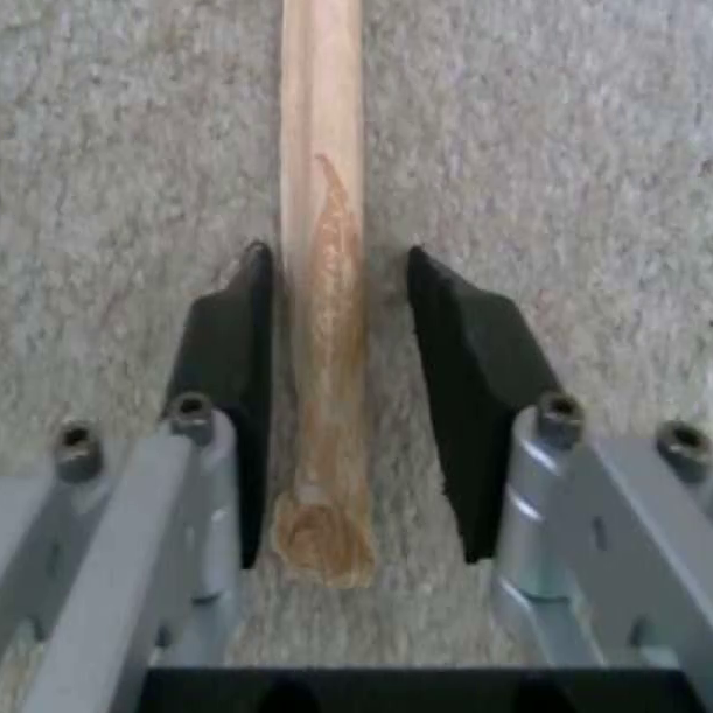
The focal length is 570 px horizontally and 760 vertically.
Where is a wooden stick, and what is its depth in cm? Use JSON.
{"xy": [320, 528], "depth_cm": 10.4}
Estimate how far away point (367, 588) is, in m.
0.12
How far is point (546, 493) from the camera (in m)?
0.08
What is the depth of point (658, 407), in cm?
12.1
